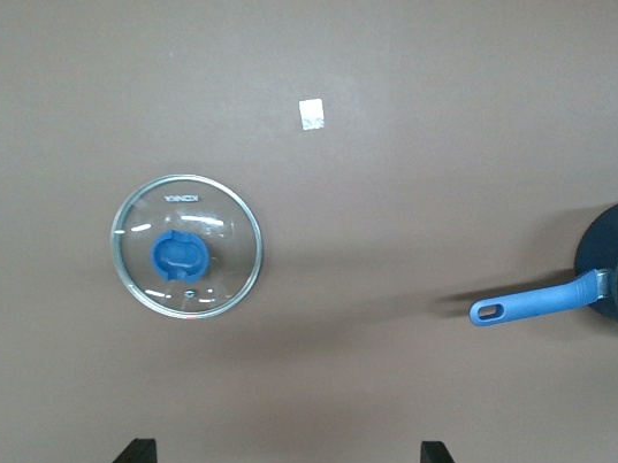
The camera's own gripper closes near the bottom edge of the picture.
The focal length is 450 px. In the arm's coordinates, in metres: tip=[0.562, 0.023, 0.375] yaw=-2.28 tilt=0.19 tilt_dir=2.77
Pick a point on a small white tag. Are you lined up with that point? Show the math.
Small white tag: at (311, 114)
Where the gripper would land: (288, 249)
Gap right in the image ≈ 0.031 m
Gap up in the image ≈ 0.152 m
Image right, in the arm's axes = (cos(yaw), sin(yaw)) = (cos(-2.28), sin(-2.28)) = (-0.651, -0.759)
Image up, in the arm's axes = (-sin(yaw), cos(yaw)) = (0.759, -0.651)
Move = gap right * image right + gap up * image up = 0.031 * (-0.651, -0.759) + 0.152 * (0.759, -0.651) = (0.095, -0.122) m
New position = tip + move = (0.562, 0.023) + (0.095, -0.122) = (0.657, -0.099) m
Distance to move = sqrt(0.095^2 + (-0.122)^2) = 0.155 m
Lined up (within 0.02 m)? 0.155 >= 0.02, so no
